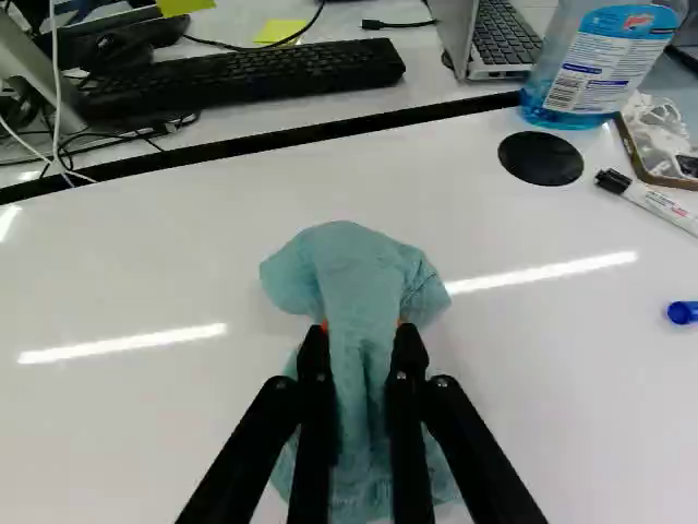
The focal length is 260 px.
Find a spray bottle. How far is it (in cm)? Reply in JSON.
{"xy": [605, 60], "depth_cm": 23.8}
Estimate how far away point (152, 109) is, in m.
0.34
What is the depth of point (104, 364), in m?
0.20
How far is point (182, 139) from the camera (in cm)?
33.0
